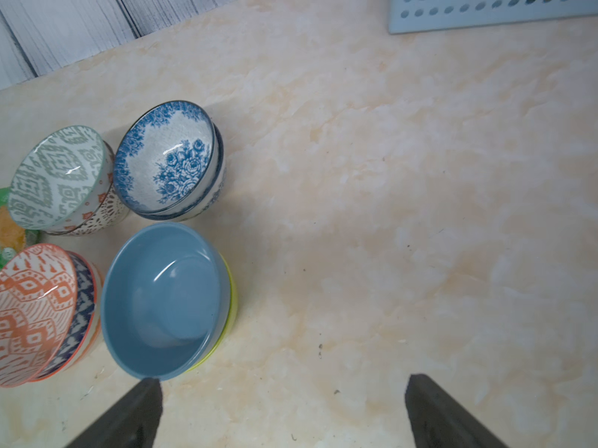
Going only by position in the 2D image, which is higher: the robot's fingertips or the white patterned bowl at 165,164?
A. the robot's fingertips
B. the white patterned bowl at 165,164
B

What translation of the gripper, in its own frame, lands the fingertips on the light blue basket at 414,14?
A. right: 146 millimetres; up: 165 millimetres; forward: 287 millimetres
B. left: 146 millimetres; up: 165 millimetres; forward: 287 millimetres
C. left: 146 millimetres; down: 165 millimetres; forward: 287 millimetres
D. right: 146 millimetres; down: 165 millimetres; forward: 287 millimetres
A

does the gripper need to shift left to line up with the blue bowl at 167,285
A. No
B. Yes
B

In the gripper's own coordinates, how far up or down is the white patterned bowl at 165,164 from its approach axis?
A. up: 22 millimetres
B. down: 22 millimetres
A

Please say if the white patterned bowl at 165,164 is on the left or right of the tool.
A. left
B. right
A

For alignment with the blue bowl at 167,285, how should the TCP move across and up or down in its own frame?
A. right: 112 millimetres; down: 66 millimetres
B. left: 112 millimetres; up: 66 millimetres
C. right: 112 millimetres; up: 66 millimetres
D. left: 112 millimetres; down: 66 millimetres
D

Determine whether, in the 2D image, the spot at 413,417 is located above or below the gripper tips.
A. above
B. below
B

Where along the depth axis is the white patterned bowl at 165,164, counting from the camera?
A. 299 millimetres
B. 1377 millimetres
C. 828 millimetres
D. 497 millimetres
A

